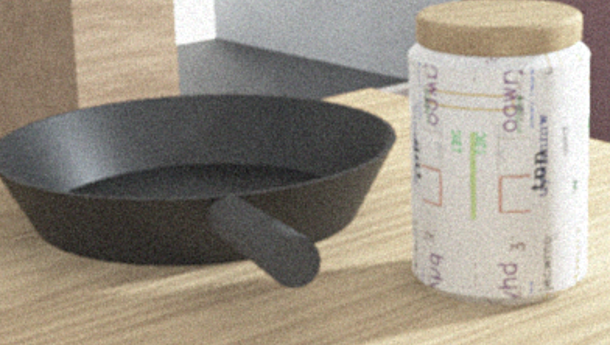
Query: Estimate the distance from the camera to the pan at pixel (196, 165). (Unit: cm) Leave out the unit.
Result: 98.5
Query: Estimate the distance from the camera to the jar at pixel (498, 149). (Unit: cm) Leave out the unit.
Result: 71.1
Query: Estimate the distance from the camera to pixel (556, 193). (Unit: cm) Leave out the unit.
Result: 72.4
